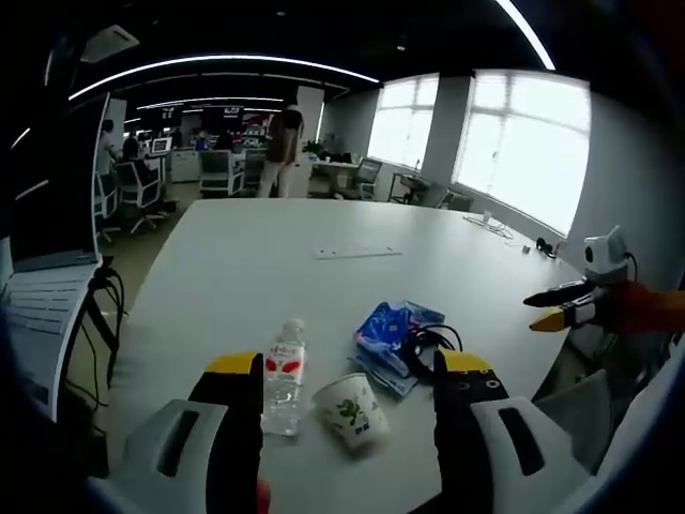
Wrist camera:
> What's the distance to the thin flat strip at [359, 254] from the camera position (centimeters)? A rough figure will do. Spell it out.
Sixty-four centimetres.
> At what distance from the camera does the paper cup at [350, 411] appear (centimeters)? A rough figure will do. Spell it out.
Twenty centimetres.
> Distance between the paper cup at [350, 411] and the white table at [321, 231] please
Measure in centimeters. A rough figure will do. Spell it out.
Sixty-one centimetres.
> For this photo, is the white table at [321, 231] or the blue packet at [387, 327] closer to the camera?
The blue packet.
> Tell me the distance from the viewpoint to the spot at pixel [301, 195]. Measure in centimeters. A rough figure will do. Spell it out.
Three hundred nineteen centimetres.
> Give the depth of the spot at pixel [442, 167] relative to the camera. Measure in centimeters. A rough figure will do. Spell it out.
Two hundred eighty centimetres.
> Compare the spot at pixel [527, 165] with the spot at pixel [466, 341]: which one is closer to the camera?
The spot at pixel [466, 341].
> What depth would a depth sensor at the camera report for the spot at pixel [467, 114] (centimeters)? A rough figure will do. Spell it out.
Two hundred twenty-eight centimetres.
